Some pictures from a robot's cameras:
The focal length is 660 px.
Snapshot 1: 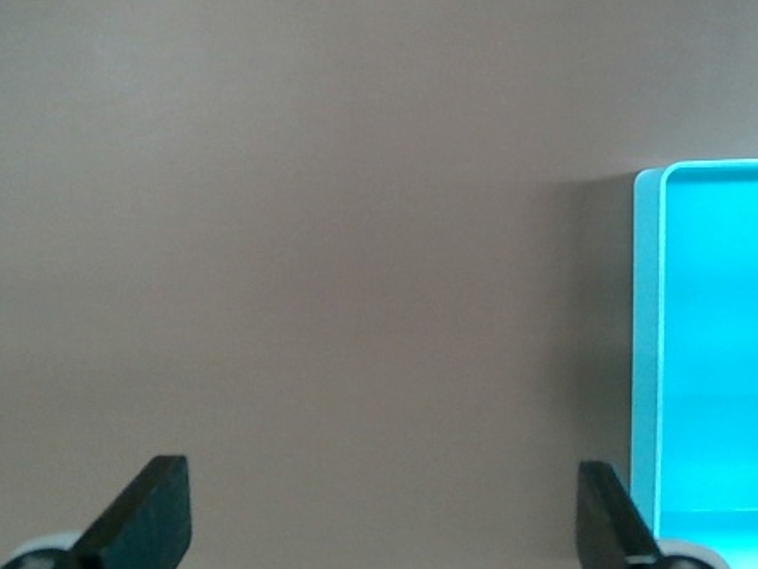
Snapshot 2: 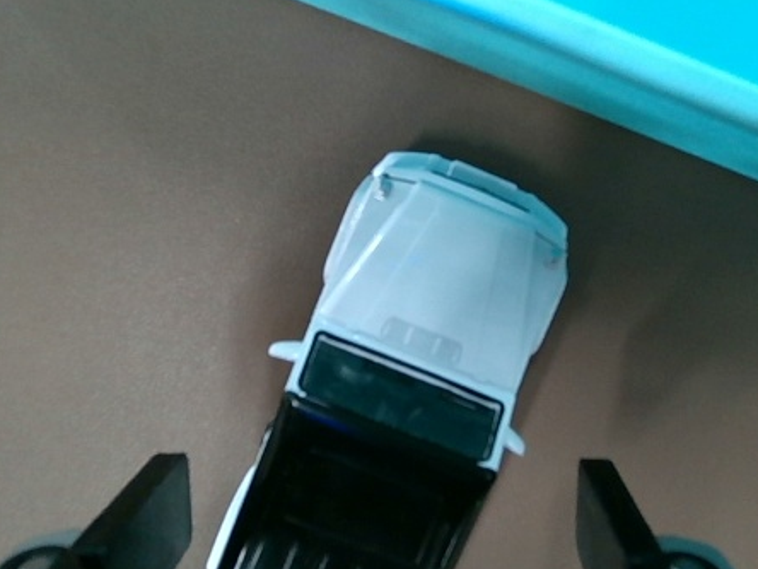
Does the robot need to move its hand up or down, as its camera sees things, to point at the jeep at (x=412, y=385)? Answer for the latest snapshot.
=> Seen from the hand camera, aiming at the jeep at (x=412, y=385) calls for a shift up.
